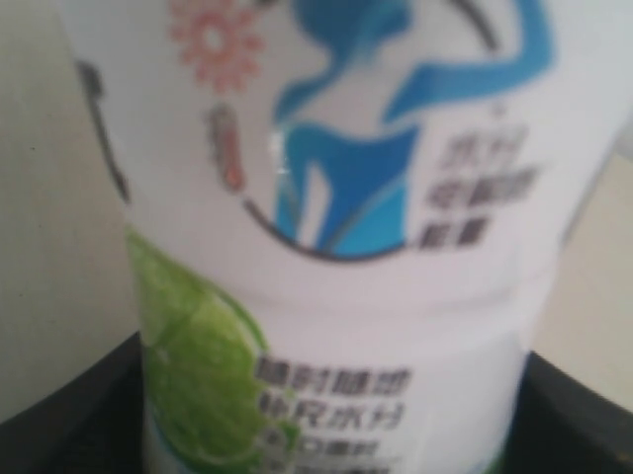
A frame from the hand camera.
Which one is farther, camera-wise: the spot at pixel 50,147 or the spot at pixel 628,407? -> The spot at pixel 50,147, by depth.
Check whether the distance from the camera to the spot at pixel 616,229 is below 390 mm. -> Yes.
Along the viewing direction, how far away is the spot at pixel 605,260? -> It's 230 mm away.
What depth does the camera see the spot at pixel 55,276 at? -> It's roughly 158 mm from the lens.
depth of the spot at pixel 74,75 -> Maybe 242 mm.
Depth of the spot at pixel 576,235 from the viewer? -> Depth: 238 mm.
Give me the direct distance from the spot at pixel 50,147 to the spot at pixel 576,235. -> roughly 240 mm
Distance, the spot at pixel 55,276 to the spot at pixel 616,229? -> About 255 mm.
